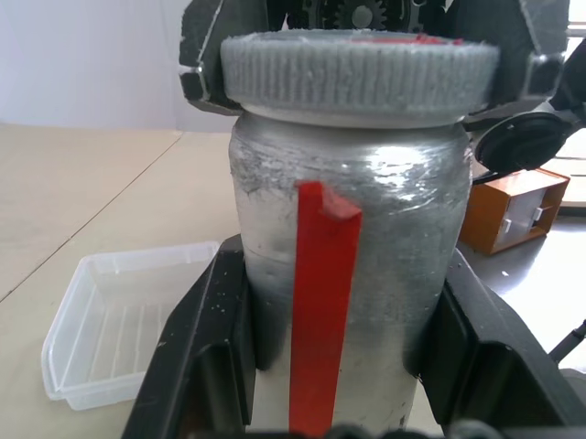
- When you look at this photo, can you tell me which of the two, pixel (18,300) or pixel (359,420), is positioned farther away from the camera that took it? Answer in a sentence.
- It's pixel (18,300).
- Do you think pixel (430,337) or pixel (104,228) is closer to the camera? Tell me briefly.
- Pixel (430,337), I think.
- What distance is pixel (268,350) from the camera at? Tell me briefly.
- Depth: 7.5 centimetres.
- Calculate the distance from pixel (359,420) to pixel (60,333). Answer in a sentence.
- I'd say 20.6 centimetres.
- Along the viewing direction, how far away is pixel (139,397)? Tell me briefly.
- 5.6 centimetres, roughly.
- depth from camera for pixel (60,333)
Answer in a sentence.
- Pixel (60,333) sits about 21.1 centimetres away.
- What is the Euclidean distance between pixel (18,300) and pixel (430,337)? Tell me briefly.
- Looks like 33.0 centimetres.
